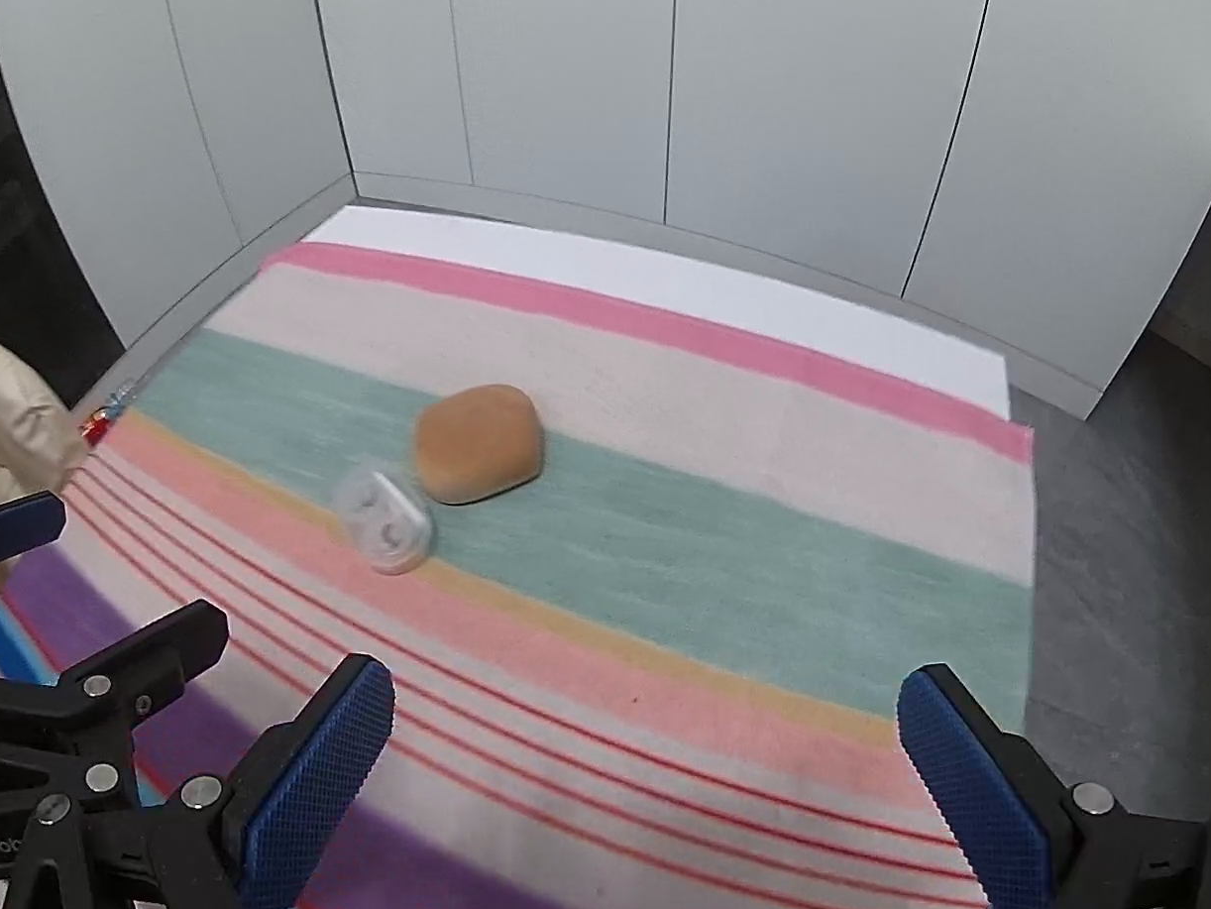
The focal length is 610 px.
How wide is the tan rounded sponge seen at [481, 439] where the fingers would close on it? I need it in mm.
Approximately 63 mm.
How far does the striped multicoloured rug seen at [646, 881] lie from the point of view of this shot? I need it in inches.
About 7.2 in from the camera.
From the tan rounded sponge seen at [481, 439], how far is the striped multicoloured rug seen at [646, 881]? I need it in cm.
Approximately 20.0 cm.
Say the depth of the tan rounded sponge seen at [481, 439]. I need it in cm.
Estimated at 27.5 cm.
